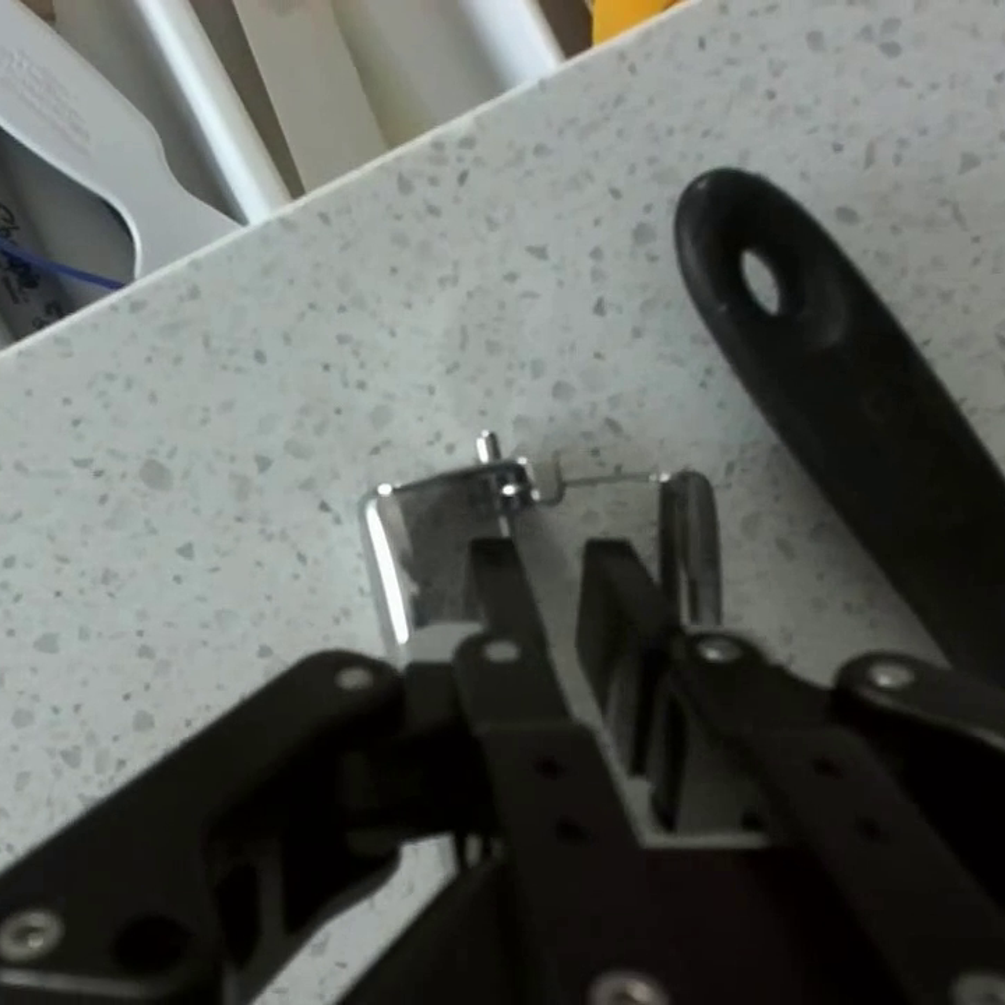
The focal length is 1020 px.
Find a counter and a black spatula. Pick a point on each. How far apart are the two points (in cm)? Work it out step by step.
Counter: at (21, 672), depth ≈ 17.8 cm
Black spatula: at (885, 445), depth ≈ 17.4 cm
Offset in the image plane ≈ 15.3 cm
Depth offset = 17.8 − 17.4 = 0.4 cm
Straight-line distance = √(offset in the image plane² + depth offset²) = √(15.3² + 0.4²) = 15.3 cm
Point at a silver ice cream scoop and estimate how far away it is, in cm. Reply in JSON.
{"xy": [511, 486], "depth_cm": 18.1}
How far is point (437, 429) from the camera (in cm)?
18.5
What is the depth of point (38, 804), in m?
0.18
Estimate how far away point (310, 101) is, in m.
0.30
